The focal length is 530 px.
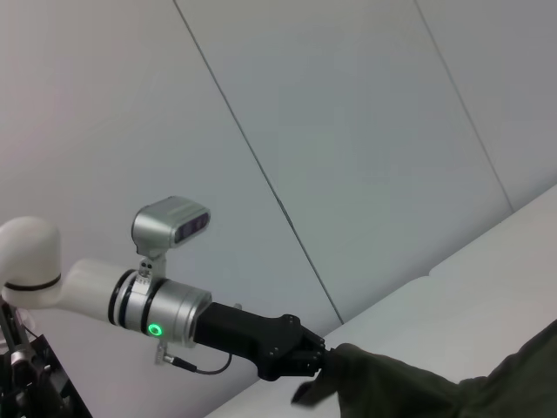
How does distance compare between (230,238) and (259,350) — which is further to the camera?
(230,238)

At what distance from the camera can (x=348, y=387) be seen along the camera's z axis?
43.0 cm

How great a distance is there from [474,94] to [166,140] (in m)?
0.560

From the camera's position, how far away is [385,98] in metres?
0.912

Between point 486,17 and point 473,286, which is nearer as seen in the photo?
point 473,286

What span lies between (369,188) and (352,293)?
0.594 feet

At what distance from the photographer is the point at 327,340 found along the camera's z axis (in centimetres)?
82.3

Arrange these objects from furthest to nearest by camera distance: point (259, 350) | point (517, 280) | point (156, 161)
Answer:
point (156, 161), point (517, 280), point (259, 350)

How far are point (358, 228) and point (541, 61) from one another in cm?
48.7

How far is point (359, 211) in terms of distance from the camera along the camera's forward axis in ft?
2.957

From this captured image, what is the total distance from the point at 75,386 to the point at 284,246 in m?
0.372

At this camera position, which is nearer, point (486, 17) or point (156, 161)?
point (156, 161)

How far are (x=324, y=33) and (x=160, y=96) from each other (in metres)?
0.290

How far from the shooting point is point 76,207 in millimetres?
761

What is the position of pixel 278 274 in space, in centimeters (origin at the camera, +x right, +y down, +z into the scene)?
(-0.7, 10.3, 85.8)

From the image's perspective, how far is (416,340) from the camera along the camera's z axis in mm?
669

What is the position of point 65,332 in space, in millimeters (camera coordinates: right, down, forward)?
(-309, 171, 756)

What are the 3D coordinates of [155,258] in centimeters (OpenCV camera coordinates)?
(-11.7, 4.2, 48.2)

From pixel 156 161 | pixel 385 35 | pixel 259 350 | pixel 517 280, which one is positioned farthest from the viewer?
pixel 385 35

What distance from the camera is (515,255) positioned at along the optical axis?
0.764 metres

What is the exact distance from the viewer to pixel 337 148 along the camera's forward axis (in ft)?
2.910

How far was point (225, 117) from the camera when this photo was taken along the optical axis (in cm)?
82.5

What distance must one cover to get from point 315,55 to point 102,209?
418mm
